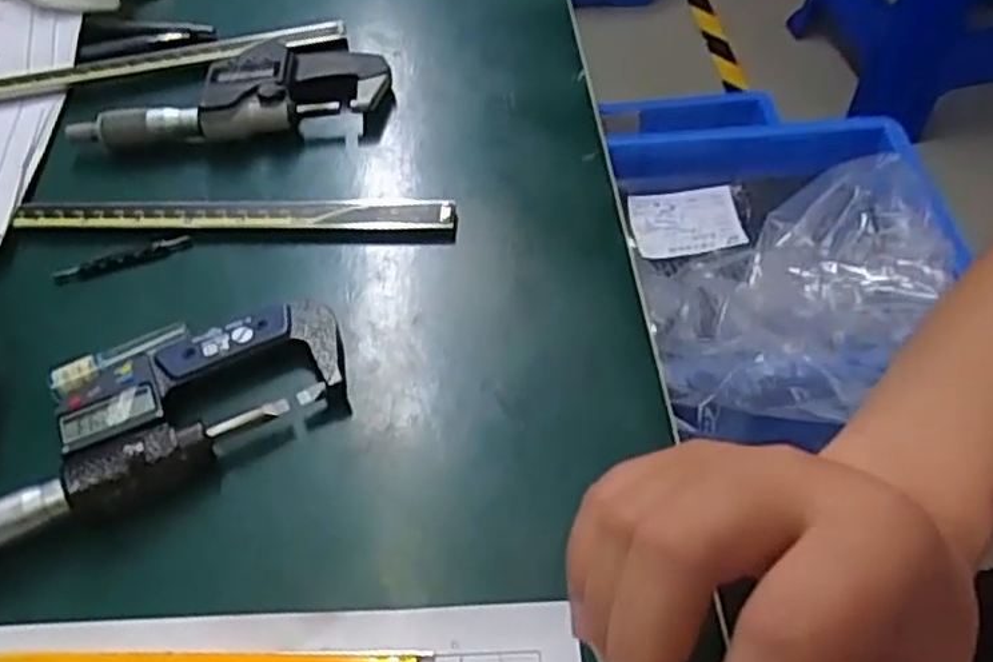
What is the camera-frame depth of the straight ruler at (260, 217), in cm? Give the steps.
Opposite edges: (15, 214), (455, 214)
Real size across the line of sight ≈ 19.9 cm
Size in the image = 455 - 15 = 440 px
Focal length ≈ 860 px
Distance = focal length × real size / size in the image = 860 × 19.9 / 440 = 38.9 cm
